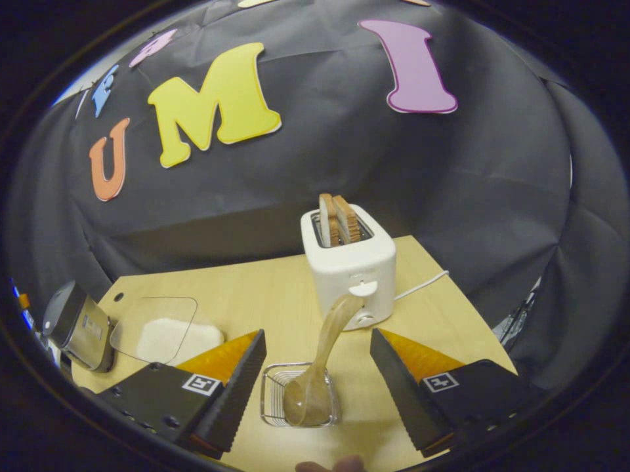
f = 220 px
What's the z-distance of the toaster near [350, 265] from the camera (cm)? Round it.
Approx. 25 cm
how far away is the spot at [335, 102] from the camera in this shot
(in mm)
Approx. 335 mm
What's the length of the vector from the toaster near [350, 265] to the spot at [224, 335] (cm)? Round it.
Approx. 29 cm
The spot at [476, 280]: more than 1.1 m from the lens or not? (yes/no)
No
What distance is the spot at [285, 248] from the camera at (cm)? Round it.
Approx. 56 cm
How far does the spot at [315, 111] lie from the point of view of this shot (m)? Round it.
Approx. 0.35 m
